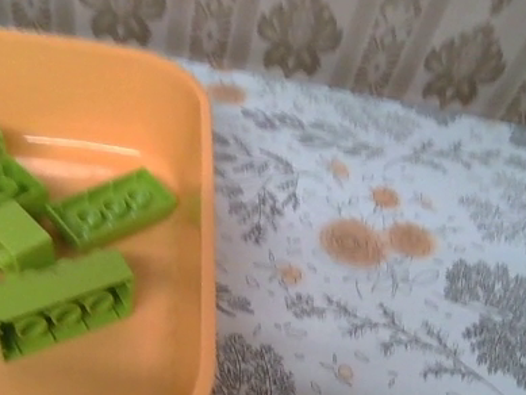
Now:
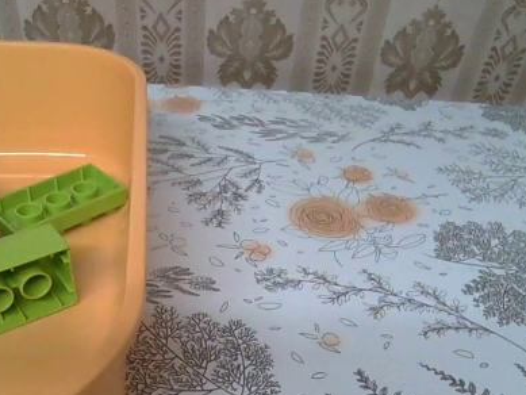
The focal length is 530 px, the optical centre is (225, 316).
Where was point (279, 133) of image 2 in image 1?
[317, 139]
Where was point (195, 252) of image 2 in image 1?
[233, 269]
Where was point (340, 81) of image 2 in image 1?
[380, 80]
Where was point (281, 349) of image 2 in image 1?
[303, 377]
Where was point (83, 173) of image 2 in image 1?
[136, 178]
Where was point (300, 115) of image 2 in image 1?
[339, 120]
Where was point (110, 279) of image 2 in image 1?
[159, 293]
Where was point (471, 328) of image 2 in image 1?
[464, 372]
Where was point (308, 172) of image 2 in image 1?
[341, 189]
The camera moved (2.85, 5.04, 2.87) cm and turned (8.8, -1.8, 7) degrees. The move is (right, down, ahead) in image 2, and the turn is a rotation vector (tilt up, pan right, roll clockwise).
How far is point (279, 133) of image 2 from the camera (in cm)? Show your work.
Same point in image 1: (317, 139)
Lens distortion: small
Without the rotation = (317, 139) rotated by (-8.8, 1.8, -7) degrees = (314, 214)
Shift in y = 214 - 133 = 81 px
Pixels from centre = 214 - 316 = -102 px
Depth = (focal length · move down - pixels from centre · move ahead) / shift = (530 · 5.04 - (-102) · 2.87) / 81 = (2671.2 - (-292.74)) / 81 = 2963.94 / 81 = 36.6 cm
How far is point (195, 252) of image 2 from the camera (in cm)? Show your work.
Same point in image 1: (233, 269)
Lens distortion: small
Without the rotation = (233, 269) rotated by (-8.8, 1.8, -7) degrees = (249, 349)
Shift in y = 349 - 252 = 97 px
Pixels from centre = 349 - 316 = 33 px
Depth = (focal length · move down - pixels from centre · move ahead) / shift = (530 · 5.04 - 33 · 2.87) / 97 = (2671.2 - 94.71) / 97 = 2576.49 / 97 = 26.6 cm
